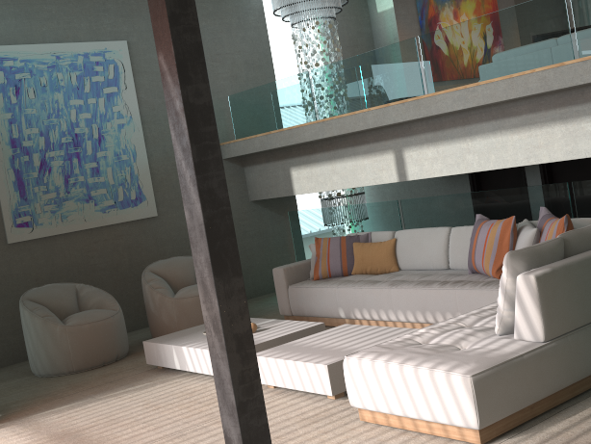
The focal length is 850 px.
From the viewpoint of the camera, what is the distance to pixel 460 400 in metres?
4.16

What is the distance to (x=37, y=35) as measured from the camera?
9.28m

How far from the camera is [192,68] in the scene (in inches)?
119

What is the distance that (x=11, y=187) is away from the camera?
355 inches

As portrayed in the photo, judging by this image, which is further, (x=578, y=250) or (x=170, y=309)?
(x=170, y=309)

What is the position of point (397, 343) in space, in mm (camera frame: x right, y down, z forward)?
(588, 700, 4916)

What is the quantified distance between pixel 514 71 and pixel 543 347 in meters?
3.29

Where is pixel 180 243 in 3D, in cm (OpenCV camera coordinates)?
(-136, 25, 1017)

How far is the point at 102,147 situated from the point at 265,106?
191 centimetres

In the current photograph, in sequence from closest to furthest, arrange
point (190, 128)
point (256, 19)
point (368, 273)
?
1. point (190, 128)
2. point (368, 273)
3. point (256, 19)

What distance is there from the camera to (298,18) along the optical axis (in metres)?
10.8

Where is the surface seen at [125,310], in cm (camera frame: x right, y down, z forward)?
(-190, 99, 973)

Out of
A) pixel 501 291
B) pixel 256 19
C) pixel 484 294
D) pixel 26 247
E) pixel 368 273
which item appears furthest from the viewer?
pixel 256 19

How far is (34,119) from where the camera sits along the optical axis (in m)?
9.19

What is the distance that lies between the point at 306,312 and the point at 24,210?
3.26 m

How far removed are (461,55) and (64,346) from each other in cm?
443

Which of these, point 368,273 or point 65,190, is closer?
point 368,273

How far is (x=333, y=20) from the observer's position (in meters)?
10.9

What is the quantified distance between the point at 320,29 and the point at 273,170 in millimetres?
2252

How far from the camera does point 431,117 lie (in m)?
7.96

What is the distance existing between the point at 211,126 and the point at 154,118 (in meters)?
7.18

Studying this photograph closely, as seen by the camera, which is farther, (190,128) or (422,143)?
(422,143)

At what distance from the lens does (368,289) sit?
289 inches
